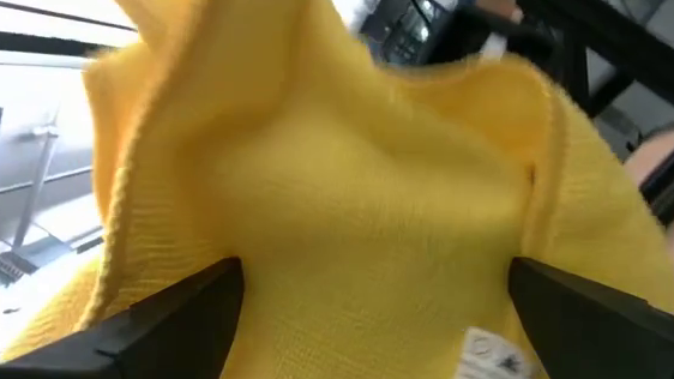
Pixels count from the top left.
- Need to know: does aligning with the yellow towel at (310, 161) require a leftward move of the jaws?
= yes
